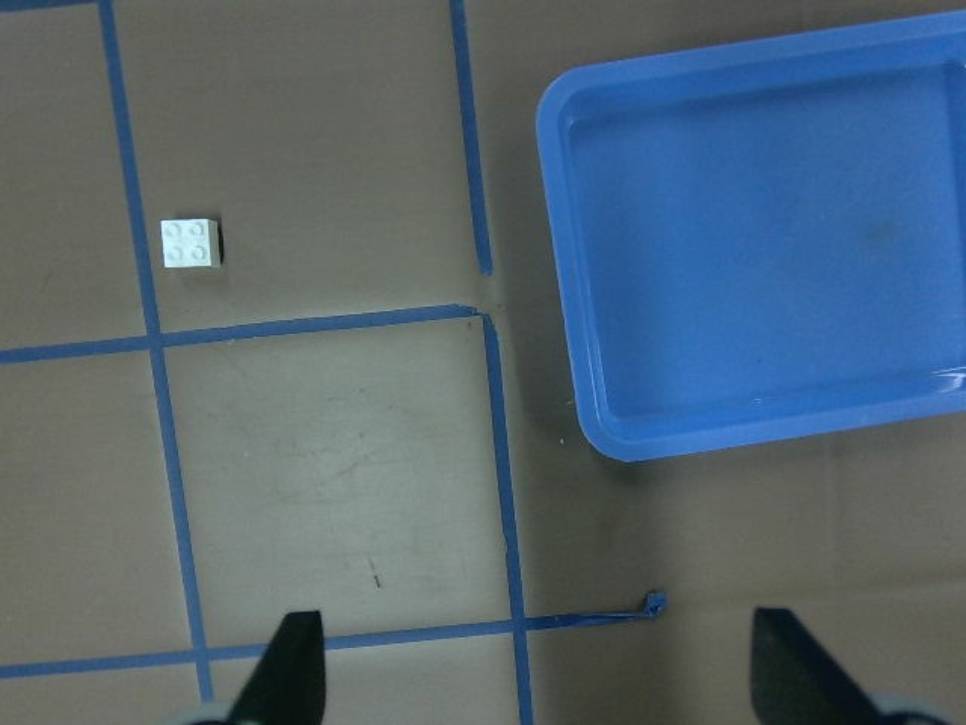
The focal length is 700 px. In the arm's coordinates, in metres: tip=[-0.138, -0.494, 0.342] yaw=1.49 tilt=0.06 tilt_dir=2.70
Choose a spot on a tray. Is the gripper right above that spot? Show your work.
Tray: pixel (756, 197)
Where the gripper would land: (498, 415)
Error right in the image ≈ 0.186 m
Error up in the image ≈ 0.153 m
Image right, in the arm's axes = (cos(yaw), sin(yaw)) = (cos(1.49), sin(1.49)) = (0.081, 0.997)
Image up, in the arm's axes = (-sin(yaw), cos(yaw)) = (-0.997, 0.081)
Move = error right × image right + error up × image up = 0.186 × (0.081, 0.997) + 0.153 × (-0.997, 0.081) = (-0.137, 0.198) m
New position = tip + move = (-0.138, -0.494) + (-0.137, 0.198) = (-0.275, -0.296) m
Length of the move = √((-0.137)² + 0.198²) = 0.241 m
Lined up (within 0.02 m)? 0.241 ≥ 0.02, so no
